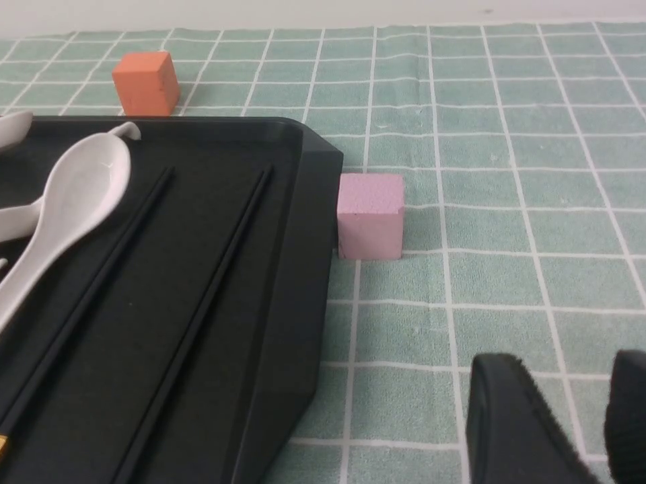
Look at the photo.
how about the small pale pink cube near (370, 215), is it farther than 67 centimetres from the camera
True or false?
False.
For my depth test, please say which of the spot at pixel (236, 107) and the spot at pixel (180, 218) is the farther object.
spot at pixel (236, 107)
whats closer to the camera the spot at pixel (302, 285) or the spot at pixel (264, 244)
spot at pixel (302, 285)
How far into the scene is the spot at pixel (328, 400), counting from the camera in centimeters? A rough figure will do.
26
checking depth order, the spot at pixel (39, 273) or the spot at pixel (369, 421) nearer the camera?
spot at pixel (369, 421)
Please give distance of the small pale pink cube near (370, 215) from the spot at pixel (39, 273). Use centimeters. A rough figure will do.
18
